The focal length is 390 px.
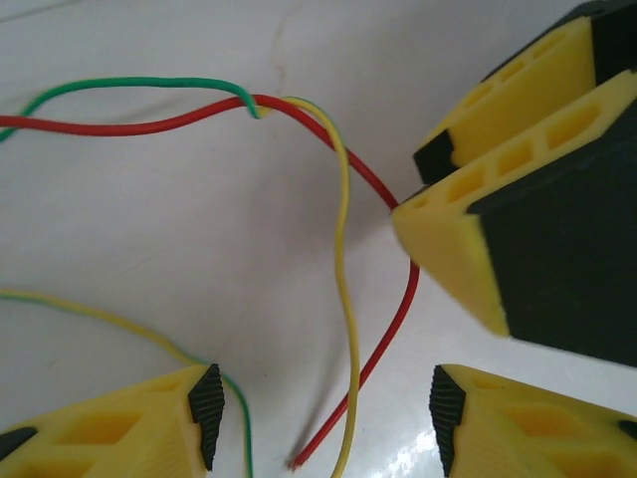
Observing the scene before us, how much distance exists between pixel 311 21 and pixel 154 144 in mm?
93

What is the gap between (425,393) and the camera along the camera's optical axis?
0.159 meters

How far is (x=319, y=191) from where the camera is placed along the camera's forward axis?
16.5 centimetres

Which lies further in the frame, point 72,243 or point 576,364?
point 576,364

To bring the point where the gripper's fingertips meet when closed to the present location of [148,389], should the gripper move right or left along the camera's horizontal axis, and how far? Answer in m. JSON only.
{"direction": "left", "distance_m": 0.036}

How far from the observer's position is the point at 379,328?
0.160 m

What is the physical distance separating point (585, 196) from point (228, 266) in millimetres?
118

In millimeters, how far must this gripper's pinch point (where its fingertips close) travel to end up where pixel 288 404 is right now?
60

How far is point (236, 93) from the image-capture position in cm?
16.2

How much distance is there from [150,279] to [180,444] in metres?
0.084

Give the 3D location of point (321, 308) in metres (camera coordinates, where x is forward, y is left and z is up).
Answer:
(0.156, -0.001, -0.028)

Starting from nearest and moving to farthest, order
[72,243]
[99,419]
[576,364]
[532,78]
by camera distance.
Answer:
[99,419], [532,78], [72,243], [576,364]

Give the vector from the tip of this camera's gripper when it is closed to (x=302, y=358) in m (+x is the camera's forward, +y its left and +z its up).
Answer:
(0.056, 0.008, -0.011)

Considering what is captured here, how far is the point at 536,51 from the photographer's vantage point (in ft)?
0.394

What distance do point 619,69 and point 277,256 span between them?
123mm

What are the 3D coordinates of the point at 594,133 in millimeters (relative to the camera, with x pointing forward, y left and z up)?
(69, -49, 19)

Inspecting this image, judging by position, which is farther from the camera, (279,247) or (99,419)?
(279,247)

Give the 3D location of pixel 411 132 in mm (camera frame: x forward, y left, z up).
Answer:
(182, -43, 49)

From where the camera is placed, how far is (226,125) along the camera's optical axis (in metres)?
0.161

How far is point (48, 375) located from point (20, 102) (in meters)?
0.100

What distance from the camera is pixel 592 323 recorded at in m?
0.076

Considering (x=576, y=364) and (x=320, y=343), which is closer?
(x=320, y=343)

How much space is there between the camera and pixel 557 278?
7.4 cm

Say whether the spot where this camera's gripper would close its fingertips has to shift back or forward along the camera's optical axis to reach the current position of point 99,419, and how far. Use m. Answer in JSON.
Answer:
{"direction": "back", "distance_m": 0.023}

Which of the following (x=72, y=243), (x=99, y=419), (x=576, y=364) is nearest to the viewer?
(x=99, y=419)

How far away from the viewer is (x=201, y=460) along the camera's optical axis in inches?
3.20

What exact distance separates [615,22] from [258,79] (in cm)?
12.4
